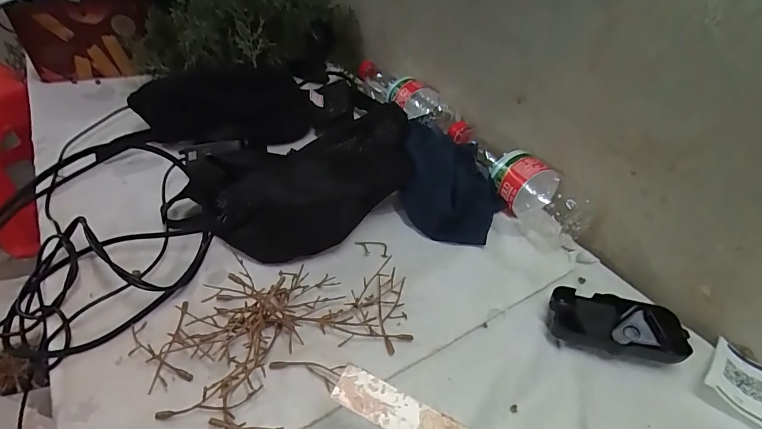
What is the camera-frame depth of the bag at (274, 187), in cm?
47.0
